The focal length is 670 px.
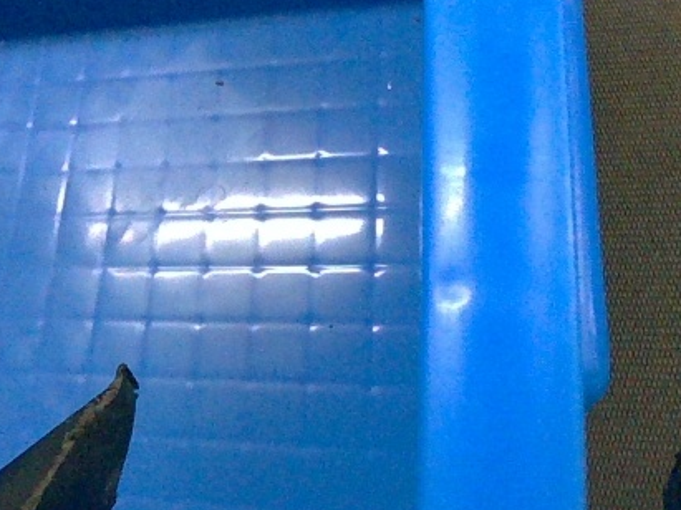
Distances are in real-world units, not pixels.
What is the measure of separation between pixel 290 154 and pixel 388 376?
9.2 cm

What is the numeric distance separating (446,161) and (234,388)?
0.582 ft

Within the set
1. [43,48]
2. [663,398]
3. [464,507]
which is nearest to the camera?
[464,507]

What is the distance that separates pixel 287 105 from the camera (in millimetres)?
260

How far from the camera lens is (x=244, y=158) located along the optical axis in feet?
0.847

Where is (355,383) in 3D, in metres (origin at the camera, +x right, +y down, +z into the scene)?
(0.005, 0.044, 0.225)

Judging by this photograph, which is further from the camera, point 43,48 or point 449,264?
point 43,48

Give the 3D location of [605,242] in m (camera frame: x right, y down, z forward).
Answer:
(0.093, -0.004, 0.235)

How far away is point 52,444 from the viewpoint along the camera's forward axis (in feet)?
0.274

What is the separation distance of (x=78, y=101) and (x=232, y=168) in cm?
8.0

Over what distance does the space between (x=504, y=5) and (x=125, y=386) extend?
0.076 m

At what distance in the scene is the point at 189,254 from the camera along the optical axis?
0.825 ft

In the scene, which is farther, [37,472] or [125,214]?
[125,214]

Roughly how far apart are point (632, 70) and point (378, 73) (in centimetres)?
9.6

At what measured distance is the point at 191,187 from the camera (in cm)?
25.9

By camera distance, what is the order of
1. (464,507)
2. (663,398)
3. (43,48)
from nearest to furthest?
(464,507), (663,398), (43,48)

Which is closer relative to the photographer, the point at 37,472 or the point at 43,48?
the point at 37,472

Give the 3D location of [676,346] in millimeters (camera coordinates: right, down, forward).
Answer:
(111, 31, 221)

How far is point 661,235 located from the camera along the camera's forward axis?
0.233 meters

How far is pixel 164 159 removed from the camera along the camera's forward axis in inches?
10.44

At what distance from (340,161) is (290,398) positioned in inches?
3.49

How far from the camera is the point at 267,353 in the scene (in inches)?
9.22

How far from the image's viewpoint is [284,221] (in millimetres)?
247
